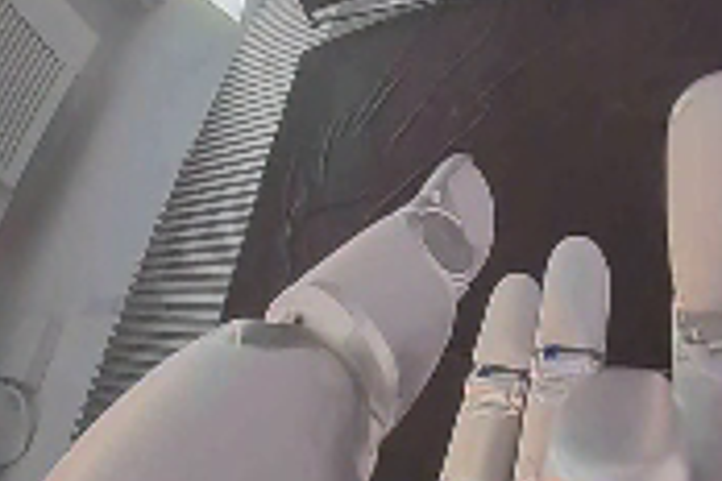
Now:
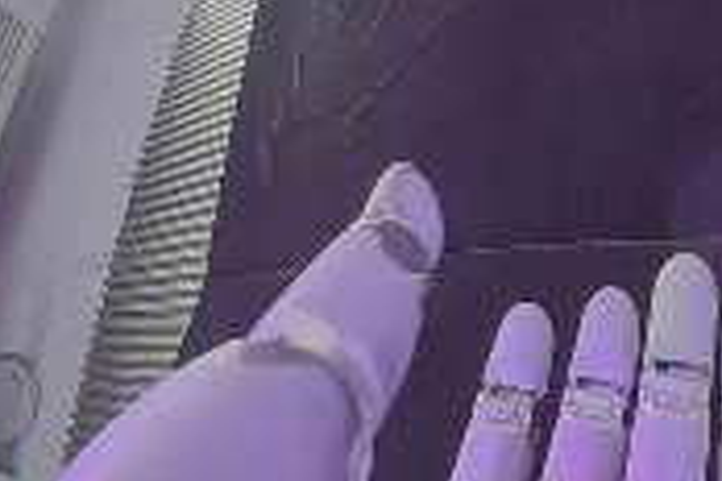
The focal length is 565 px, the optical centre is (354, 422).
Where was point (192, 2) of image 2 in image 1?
[227, 72]
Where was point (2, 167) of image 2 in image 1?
[24, 194]
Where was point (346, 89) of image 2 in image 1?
[368, 184]
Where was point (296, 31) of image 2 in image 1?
[326, 120]
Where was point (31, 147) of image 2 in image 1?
[54, 181]
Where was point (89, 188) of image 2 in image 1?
[107, 234]
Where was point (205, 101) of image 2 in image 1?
[230, 171]
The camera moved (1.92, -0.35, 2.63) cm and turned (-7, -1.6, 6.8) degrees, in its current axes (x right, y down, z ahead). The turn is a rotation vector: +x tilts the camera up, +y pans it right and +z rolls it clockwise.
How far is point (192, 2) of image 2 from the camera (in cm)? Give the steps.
Match in image 1: (227, 72)
Lens distortion: too large to triangulate
Estimated depth ≈ 135.0 cm
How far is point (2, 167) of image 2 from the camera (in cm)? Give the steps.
Match in image 1: (24, 194)
Lens distortion: too large to triangulate
Estimated depth ≈ 152.8 cm
